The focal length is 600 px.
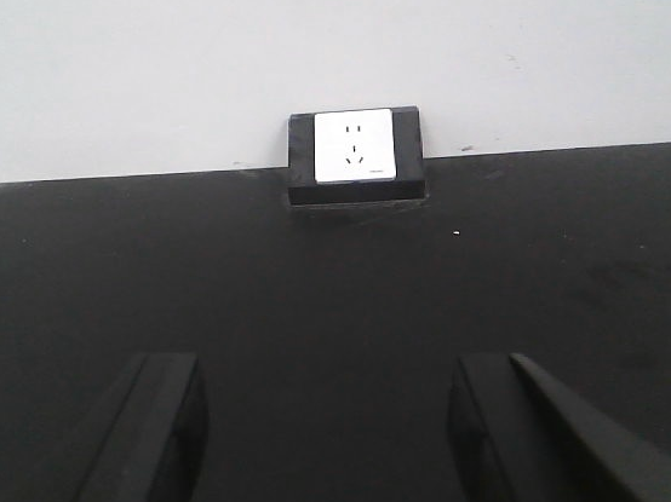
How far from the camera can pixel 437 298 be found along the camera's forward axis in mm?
525

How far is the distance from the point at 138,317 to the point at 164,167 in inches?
10.26

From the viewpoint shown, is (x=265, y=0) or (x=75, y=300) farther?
(x=265, y=0)

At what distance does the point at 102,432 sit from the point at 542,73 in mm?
661

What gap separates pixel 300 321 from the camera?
51.7 cm

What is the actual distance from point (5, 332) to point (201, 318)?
0.177m

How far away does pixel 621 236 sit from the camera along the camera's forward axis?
571mm

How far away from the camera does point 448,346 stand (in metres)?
0.479

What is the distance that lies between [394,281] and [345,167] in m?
0.159

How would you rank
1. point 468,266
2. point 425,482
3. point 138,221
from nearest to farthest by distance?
point 425,482, point 468,266, point 138,221

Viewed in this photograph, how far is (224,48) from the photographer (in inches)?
25.47

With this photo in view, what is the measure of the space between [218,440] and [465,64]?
1.521ft

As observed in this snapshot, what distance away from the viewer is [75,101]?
27.03 inches

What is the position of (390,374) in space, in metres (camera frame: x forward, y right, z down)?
(0.462, 0.043, 0.095)

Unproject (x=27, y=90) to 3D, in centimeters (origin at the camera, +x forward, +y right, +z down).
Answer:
(67.9, -35.2, -18.4)

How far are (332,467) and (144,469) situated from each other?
339 mm

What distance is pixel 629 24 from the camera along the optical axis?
0.624m

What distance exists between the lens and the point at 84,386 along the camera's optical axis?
478mm

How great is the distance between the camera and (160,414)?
9.6 cm

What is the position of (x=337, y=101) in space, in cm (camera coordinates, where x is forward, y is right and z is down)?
(67.9, 0.3, -17.2)

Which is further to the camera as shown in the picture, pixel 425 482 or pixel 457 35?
pixel 457 35

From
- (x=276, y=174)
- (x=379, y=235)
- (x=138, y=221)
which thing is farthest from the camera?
(x=276, y=174)

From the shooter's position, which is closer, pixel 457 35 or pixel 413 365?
pixel 413 365
